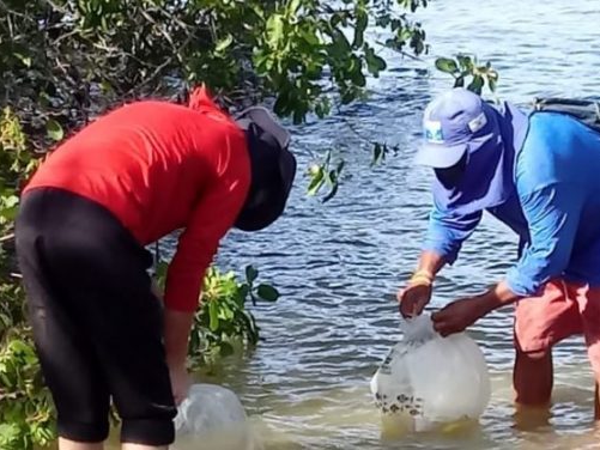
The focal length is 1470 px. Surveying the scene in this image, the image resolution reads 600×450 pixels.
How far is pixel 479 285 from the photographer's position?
22.8 feet

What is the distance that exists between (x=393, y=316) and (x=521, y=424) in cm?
139

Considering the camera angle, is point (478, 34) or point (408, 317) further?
point (478, 34)

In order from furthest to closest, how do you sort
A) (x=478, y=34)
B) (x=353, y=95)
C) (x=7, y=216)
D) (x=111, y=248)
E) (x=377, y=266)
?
1. (x=478, y=34)
2. (x=377, y=266)
3. (x=353, y=95)
4. (x=7, y=216)
5. (x=111, y=248)

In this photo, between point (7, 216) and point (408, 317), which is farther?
point (408, 317)

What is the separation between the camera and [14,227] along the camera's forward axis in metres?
3.71

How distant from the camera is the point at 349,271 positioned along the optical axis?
7307 mm

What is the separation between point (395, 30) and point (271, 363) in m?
1.49

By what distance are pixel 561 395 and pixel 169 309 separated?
89.8 inches

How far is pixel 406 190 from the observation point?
8.85 meters

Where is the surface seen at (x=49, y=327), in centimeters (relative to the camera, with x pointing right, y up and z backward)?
(-62, -25, -364)

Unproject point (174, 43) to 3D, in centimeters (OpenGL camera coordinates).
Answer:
(-45, 65, -530)

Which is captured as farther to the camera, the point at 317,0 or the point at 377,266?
the point at 377,266

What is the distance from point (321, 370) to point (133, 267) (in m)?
2.47

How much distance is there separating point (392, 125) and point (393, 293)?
4133 mm

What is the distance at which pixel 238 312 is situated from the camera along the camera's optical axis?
17.0 ft

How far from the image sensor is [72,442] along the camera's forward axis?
380 centimetres

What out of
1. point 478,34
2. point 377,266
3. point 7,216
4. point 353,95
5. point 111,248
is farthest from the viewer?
point 478,34

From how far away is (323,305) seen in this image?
22.2ft

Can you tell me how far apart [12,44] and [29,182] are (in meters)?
1.14

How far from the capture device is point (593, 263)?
188 inches

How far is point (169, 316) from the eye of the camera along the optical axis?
366cm

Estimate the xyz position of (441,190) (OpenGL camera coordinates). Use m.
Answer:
(0.45, 0.11, -4.70)
